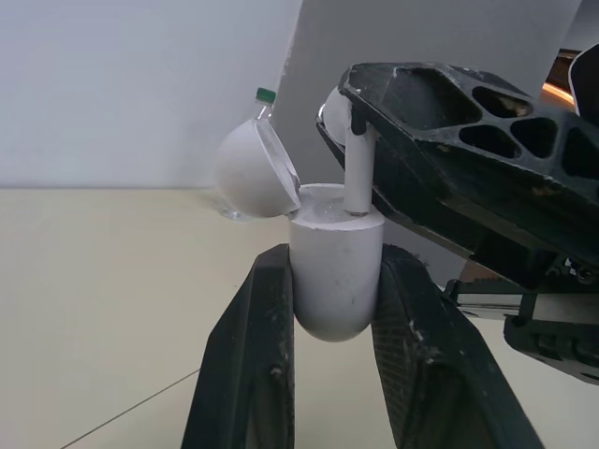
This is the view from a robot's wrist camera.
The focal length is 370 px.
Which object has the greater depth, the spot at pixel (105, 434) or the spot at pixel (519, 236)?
spot at pixel (105, 434)
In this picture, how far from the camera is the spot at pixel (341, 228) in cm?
7.2
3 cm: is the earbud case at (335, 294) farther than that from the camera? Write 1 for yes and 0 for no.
1
